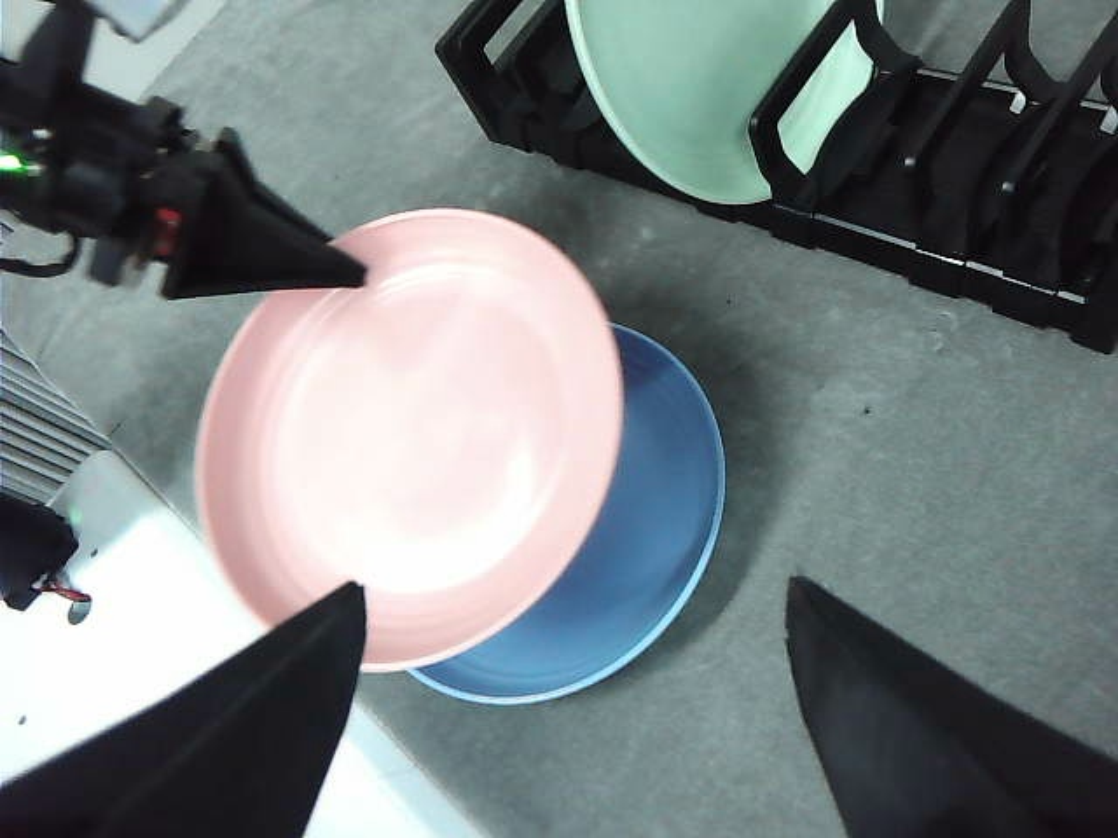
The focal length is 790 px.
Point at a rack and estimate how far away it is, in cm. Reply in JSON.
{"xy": [980, 229], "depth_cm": 35.9}
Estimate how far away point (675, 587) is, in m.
0.347
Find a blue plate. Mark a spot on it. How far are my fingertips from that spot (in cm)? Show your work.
Where the fingertips would meet: at (579, 605), depth ~ 12.3 cm
Blue plate: at (654, 526), depth ~ 36.9 cm
Ahead = object depth - fingertip depth = 36.9 - 12.3 = 24.6 cm
Right of the fingertips ~ 3.7 cm
Down from the fingertips ~ 2.2 cm
Total distance = sqrt(ahead**2 + right**2 + down**2) = sqrt(24.6**2 + 3.7**2 + 2.2**2) = 25.0 cm
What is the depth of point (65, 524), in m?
0.529
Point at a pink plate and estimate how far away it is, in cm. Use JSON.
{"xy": [420, 428], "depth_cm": 36.0}
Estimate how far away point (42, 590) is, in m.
0.511
